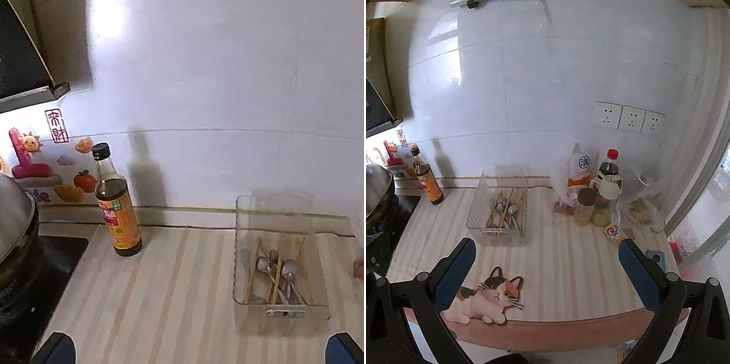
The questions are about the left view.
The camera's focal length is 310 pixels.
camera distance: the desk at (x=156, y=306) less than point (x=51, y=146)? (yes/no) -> yes
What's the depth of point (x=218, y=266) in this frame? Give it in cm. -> 53.1 centimeters
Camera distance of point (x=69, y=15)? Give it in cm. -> 42.4 centimeters
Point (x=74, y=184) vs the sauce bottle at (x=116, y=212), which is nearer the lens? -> the sauce bottle at (x=116, y=212)
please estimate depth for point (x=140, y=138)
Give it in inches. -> 21.4 inches
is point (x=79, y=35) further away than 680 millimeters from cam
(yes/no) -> no
